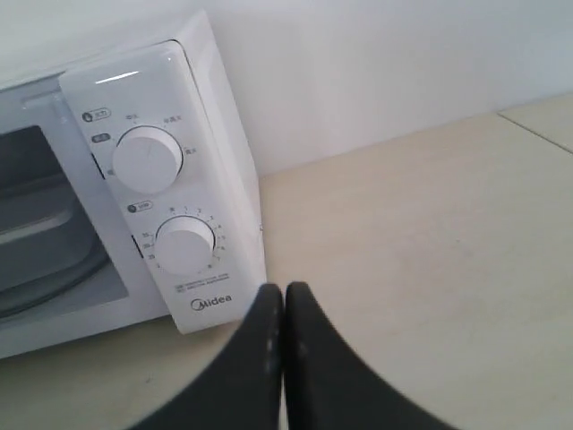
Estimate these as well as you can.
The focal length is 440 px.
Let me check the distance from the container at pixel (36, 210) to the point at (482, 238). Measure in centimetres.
48.0 centimetres.
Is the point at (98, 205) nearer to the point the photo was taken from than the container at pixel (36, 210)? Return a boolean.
True
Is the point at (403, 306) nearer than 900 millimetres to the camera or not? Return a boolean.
True
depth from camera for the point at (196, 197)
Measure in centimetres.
34.1 centimetres.
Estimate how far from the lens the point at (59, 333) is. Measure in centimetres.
39.9 centimetres.
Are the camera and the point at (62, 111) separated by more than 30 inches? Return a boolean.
False
